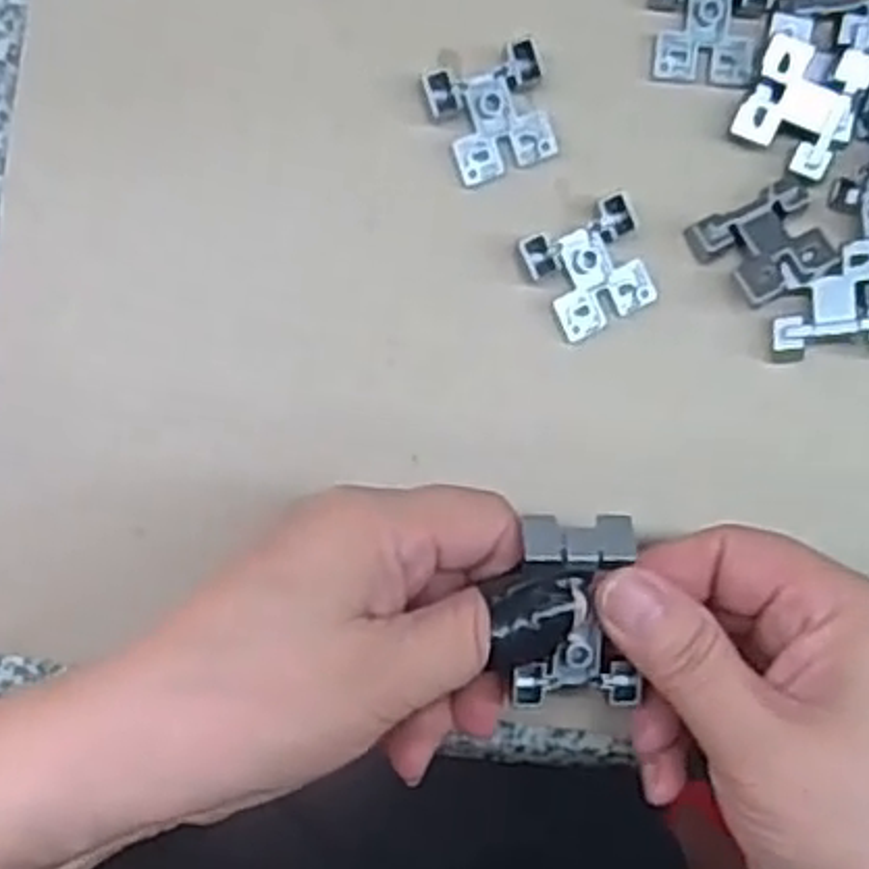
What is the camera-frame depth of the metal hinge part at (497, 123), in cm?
31.4
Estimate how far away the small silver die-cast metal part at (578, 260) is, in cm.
31.5
